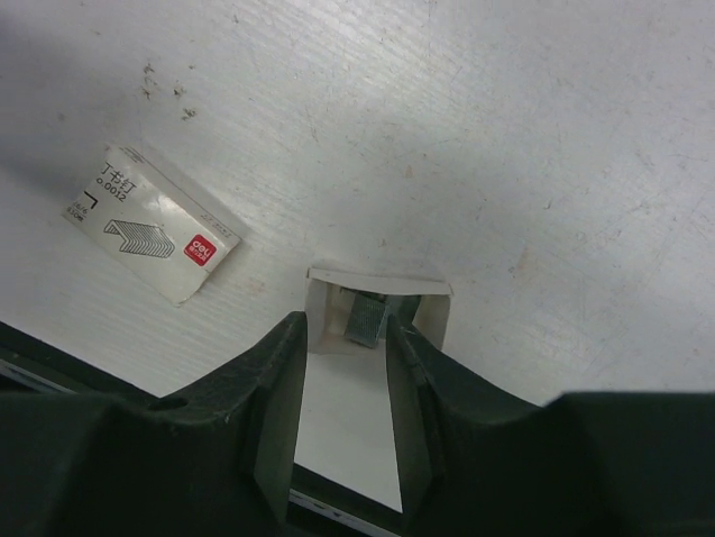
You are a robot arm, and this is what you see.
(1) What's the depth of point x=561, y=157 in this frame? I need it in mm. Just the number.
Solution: 151
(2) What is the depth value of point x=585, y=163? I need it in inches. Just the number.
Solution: 6.0
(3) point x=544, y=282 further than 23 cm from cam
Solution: nope
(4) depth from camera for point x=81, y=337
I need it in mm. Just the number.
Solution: 181
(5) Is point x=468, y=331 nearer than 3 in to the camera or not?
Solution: nope
